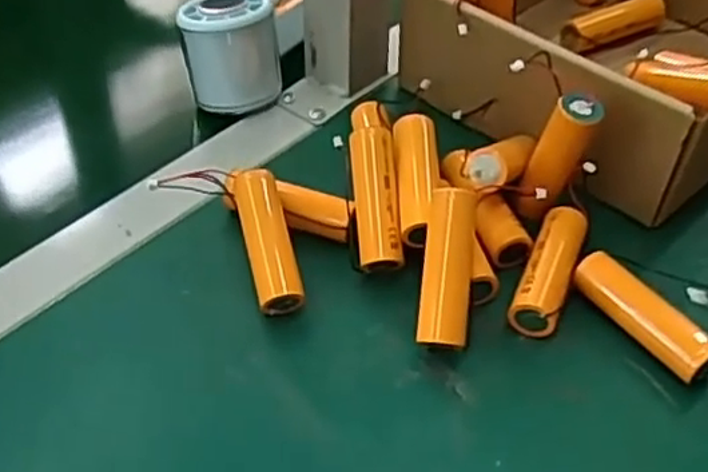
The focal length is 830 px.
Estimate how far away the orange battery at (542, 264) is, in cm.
40.4
